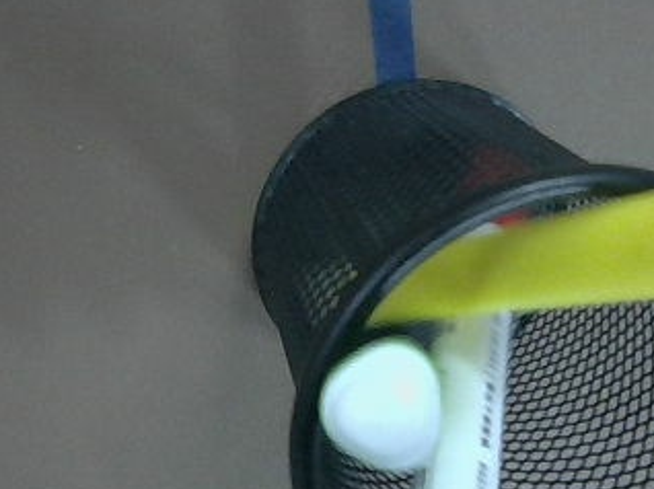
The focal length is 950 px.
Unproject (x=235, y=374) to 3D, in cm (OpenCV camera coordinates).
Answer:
(-2.4, 3.4, 24.8)

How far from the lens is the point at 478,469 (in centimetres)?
15.9

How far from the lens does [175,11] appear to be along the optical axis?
0.21m

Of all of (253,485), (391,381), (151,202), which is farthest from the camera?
(253,485)

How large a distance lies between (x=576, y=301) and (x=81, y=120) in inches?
4.83

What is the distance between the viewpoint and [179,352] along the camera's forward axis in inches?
9.58

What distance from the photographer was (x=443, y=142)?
0.19m

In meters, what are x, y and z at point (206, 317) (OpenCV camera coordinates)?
(-0.030, 0.018, 0.241)

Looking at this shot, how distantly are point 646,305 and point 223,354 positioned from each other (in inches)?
4.13

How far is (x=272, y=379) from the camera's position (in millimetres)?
251

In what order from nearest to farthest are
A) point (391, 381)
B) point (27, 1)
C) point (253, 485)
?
point (391, 381) → point (27, 1) → point (253, 485)

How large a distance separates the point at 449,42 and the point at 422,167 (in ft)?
0.18

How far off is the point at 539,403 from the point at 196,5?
126mm

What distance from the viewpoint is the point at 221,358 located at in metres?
0.25

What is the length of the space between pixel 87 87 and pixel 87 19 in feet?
0.05

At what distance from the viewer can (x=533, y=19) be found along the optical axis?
229 mm

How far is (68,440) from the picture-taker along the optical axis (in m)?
0.25

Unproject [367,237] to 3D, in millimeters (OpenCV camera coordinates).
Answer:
(7, -1, 177)

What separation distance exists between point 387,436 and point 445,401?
1.5 centimetres

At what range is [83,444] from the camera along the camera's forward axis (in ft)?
0.81

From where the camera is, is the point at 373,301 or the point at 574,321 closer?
the point at 373,301

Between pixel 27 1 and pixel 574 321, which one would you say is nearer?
pixel 27 1
